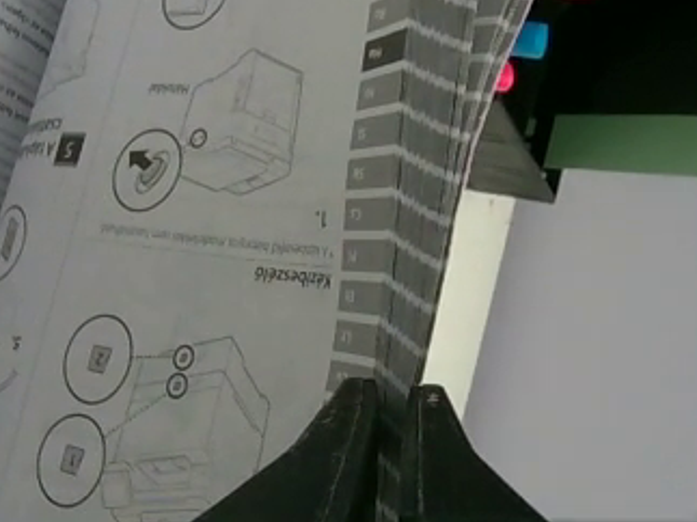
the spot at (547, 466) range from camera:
36.9 inches
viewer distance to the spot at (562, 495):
36.5 inches
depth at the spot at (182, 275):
8.0 inches
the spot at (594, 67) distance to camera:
24.0 inches
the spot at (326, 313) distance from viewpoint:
6.5 inches
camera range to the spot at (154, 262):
8.3 inches
